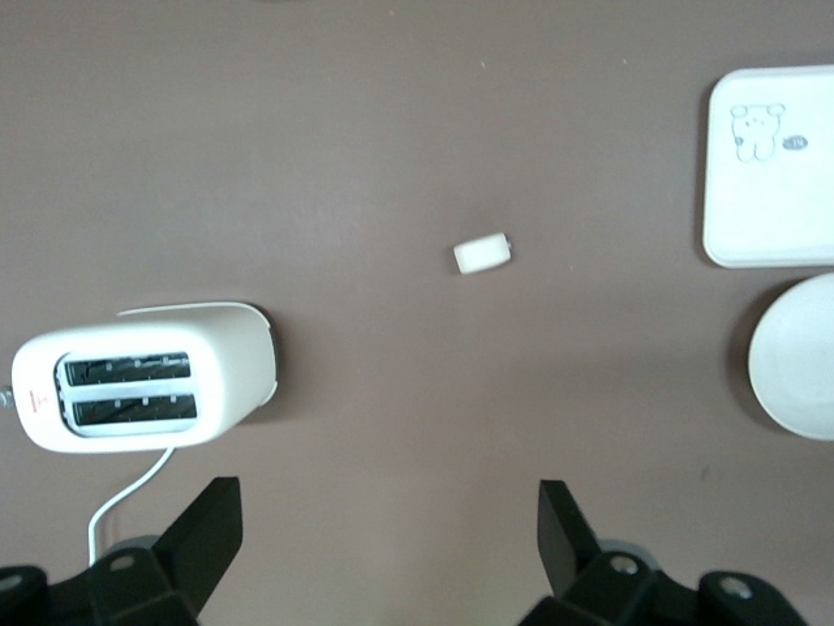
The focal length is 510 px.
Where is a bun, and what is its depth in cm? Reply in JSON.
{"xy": [481, 254], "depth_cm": 57.9}
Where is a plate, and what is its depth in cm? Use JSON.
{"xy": [798, 360], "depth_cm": 61.3}
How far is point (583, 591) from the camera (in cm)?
10.0
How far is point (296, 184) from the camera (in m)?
0.616
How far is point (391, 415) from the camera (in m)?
0.649
